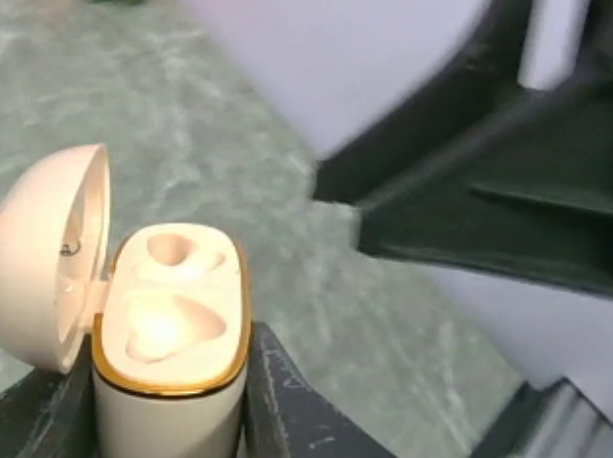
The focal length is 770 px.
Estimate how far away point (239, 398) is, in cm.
10.9
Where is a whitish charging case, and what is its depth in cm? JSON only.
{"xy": [165, 316], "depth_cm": 11.6}
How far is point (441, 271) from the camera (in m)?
0.797
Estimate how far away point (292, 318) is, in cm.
61.1
